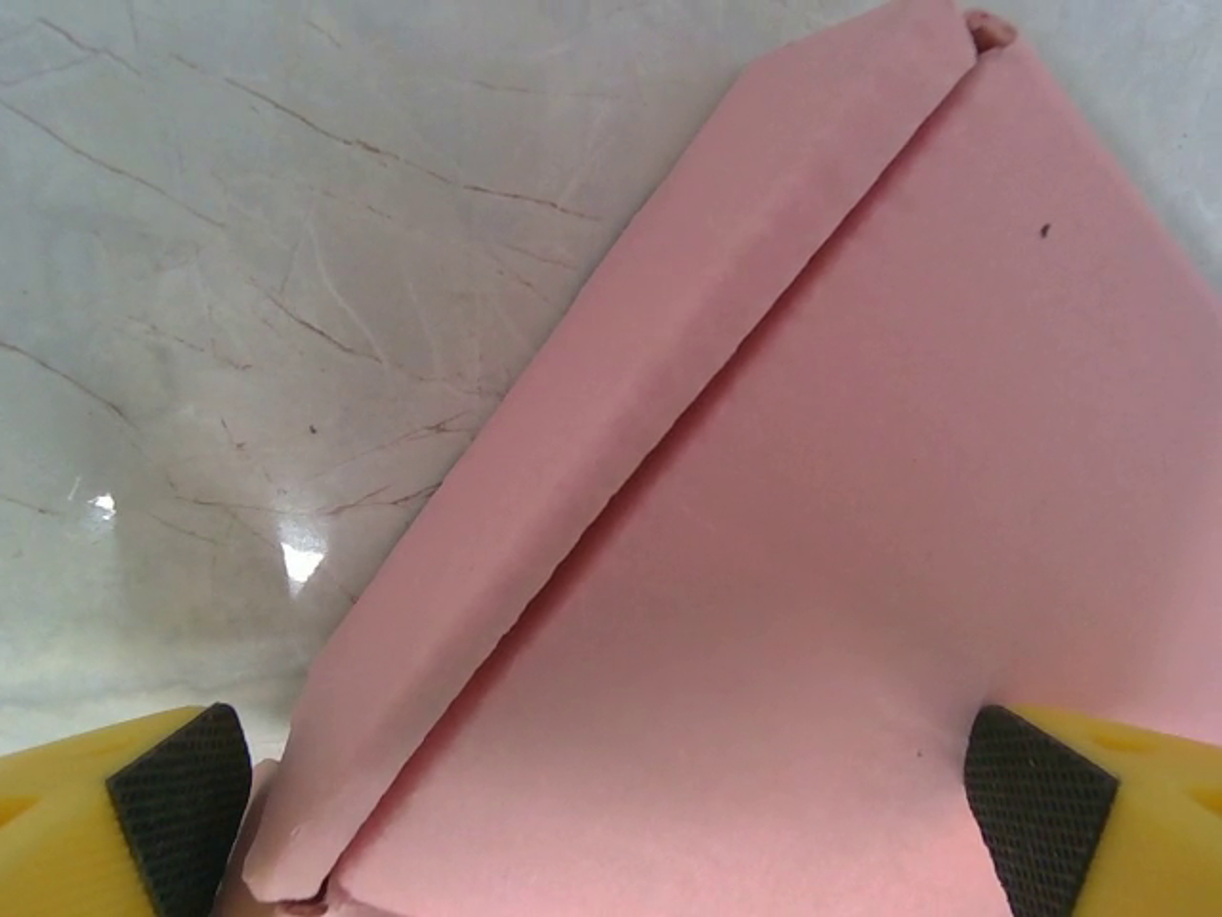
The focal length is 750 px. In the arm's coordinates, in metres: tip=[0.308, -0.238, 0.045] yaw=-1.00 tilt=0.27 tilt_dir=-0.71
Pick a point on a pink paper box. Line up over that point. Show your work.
Pink paper box: at (850, 467)
Going straight down, the gripper lands at: (606, 744)
Gap right in the picture ≈ 0.024 m
Gap up in the picture ≈ 0.037 m
Picture right, in the arm's axes = (cos(yaw), sin(yaw)) = (cos(-1.00), sin(-1.00)) = (0.540, -0.841)
Picture up, in the arm's axes = (-sin(yaw), cos(yaw)) = (0.841, 0.540)
Move = gap right * picture right + gap up * picture up = 0.024 * (0.540, -0.841) + 0.037 * (0.841, 0.540) = (0.044, 0.000) m
Target = tip + move = (0.308, -0.238) + (0.044, 0.000) = (0.352, -0.238) m
Distance to move = sqrt(0.044^2 + 0.000^2) = 0.044 m
Lined up before moving (within 0.02 m)? 0.044 >= 0.02, so no
